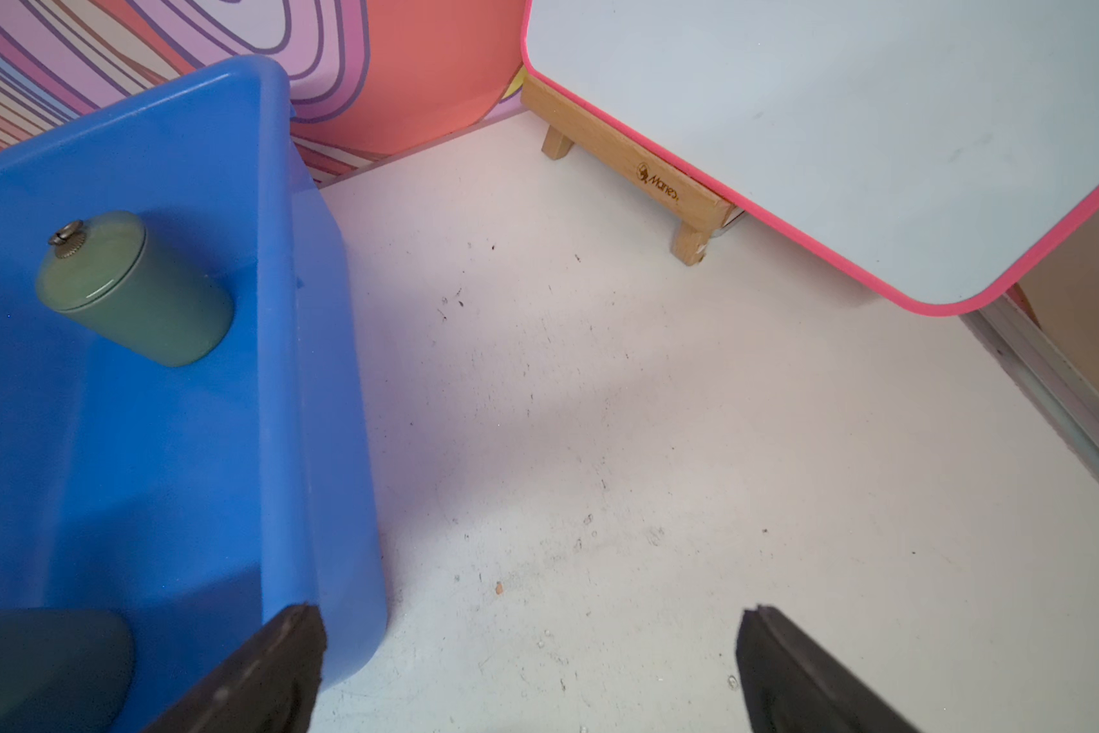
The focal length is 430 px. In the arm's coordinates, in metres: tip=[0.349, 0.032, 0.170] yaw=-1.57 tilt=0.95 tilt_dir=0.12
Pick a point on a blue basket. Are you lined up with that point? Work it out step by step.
Blue basket: pixel (144, 489)
Spot straight below the gripper: (588, 630)
Error right in the picture ≈ -0.324 m
Error up in the picture ≈ 0.082 m
Picture right, in the arm's axes = (cos(yaw), sin(yaw)) = (cos(-1.57), sin(-1.57)) = (0.001, -1.000)
Picture up, in the arm's axes = (-sin(yaw), cos(yaw)) = (1.000, 0.001)
Move = error right · picture right + error up · picture up = -0.324 · (0.001, -1.000) + 0.082 · (1.000, 0.001) = (0.082, 0.324) m
New position = tip + move = (0.349, 0.032) + (0.082, 0.324) = (0.431, 0.356) m
Distance to move = √(0.082² + 0.324²) = 0.334 m
Lined up (within 0.02 m)? 0.334 ≥ 0.02, so no
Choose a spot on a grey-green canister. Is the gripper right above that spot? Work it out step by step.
Grey-green canister: pixel (114, 280)
Spot straight below the gripper: (588, 630)
Error right in the picture ≈ -0.307 m
Error up in the picture ≈ 0.193 m
Picture right, in the arm's axes = (cos(yaw), sin(yaw)) = (cos(-1.57), sin(-1.57)) = (0.001, -1.000)
Picture up, in the arm's axes = (-sin(yaw), cos(yaw)) = (1.000, 0.001)
Move = error right · picture right + error up · picture up = -0.307 · (0.001, -1.000) + 0.193 · (1.000, 0.001) = (0.193, 0.307) m
New position = tip + move = (0.349, 0.032) + (0.193, 0.307) = (0.542, 0.339) m
Distance to move = √(0.193² + 0.307²) = 0.363 m
Lined up (within 0.02 m)? 0.363 ≥ 0.02, so no
